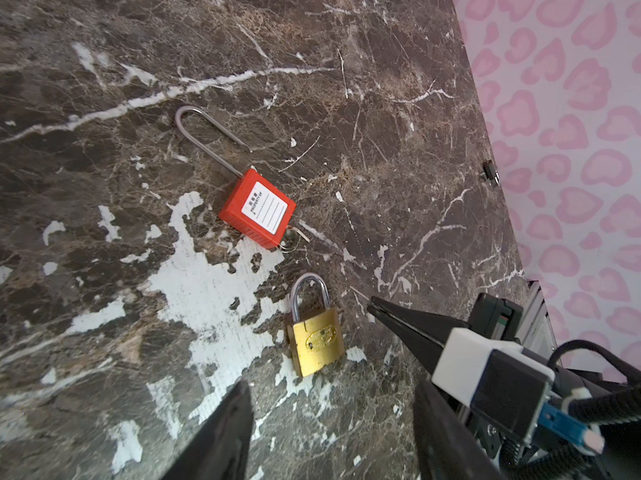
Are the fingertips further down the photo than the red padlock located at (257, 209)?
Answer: yes
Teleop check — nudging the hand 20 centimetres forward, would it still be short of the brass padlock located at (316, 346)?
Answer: no
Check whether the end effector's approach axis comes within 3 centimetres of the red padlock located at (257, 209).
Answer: no
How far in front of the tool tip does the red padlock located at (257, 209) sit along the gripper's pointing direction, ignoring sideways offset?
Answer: 14.1 centimetres
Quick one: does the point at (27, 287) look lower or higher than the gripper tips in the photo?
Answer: higher
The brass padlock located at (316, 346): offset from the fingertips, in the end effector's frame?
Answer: 0.9 centimetres left, 9.9 centimetres down, 11.2 centimetres forward
